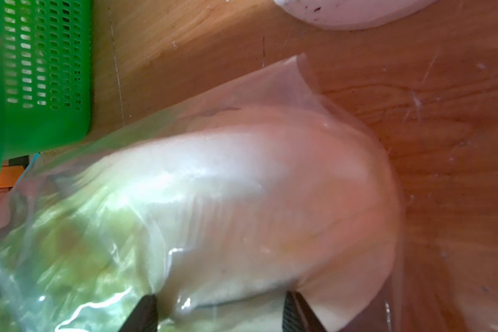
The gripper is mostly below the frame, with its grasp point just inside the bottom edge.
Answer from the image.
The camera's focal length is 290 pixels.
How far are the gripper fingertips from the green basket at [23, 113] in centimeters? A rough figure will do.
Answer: 26 cm
